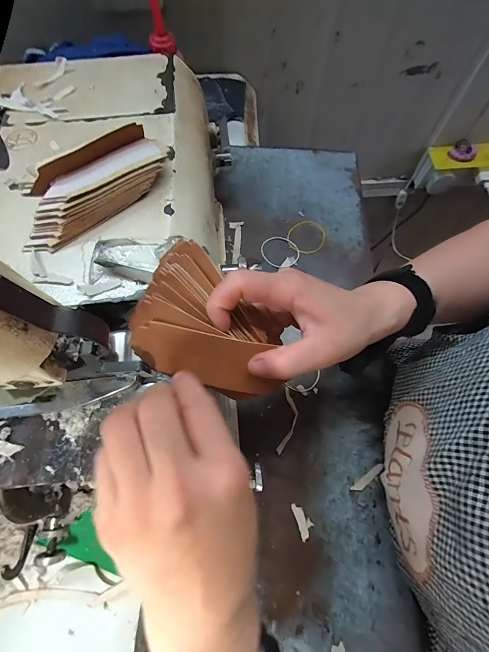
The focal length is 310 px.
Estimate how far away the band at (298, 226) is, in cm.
43.2
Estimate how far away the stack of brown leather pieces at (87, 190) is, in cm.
26.6
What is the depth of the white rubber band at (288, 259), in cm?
42.5
